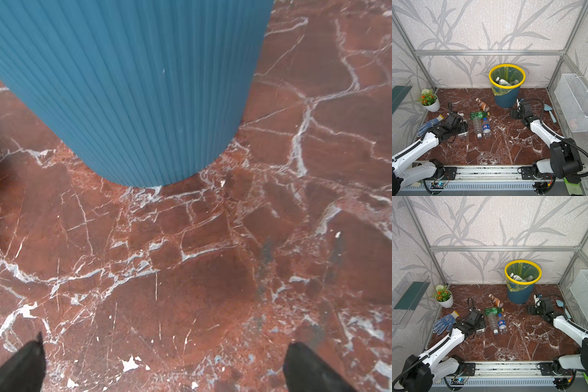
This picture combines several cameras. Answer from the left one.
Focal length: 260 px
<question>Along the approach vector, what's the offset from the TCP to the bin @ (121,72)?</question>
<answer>7.9 centimetres</answer>
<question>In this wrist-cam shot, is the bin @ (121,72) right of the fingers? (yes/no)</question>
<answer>No</answer>
